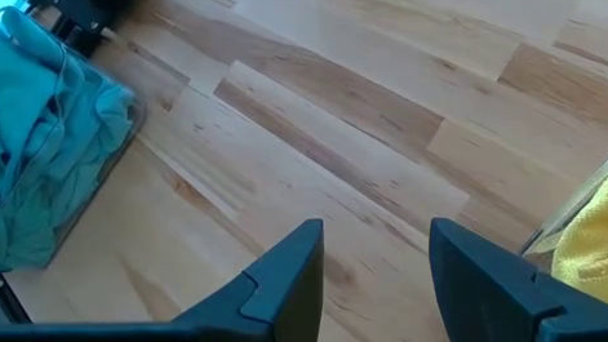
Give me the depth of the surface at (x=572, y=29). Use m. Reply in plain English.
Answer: Relative to the camera, the surface at (x=572, y=29) sits at a depth of 0.300 meters.
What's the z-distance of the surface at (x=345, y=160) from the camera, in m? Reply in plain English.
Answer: The estimated depth of the surface at (x=345, y=160) from the camera is 0.361 meters.
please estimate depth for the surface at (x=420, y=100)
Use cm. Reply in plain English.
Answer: Looking through the camera, the surface at (x=420, y=100) is about 34.3 centimeters away.
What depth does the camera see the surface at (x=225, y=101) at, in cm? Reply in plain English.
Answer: The surface at (x=225, y=101) lies at roughly 44.2 centimeters from the camera.
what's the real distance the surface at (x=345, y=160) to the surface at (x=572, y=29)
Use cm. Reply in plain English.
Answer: The surface at (x=345, y=160) and the surface at (x=572, y=29) sit about 20.6 centimeters from each other.
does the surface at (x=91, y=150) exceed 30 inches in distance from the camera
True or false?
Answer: False
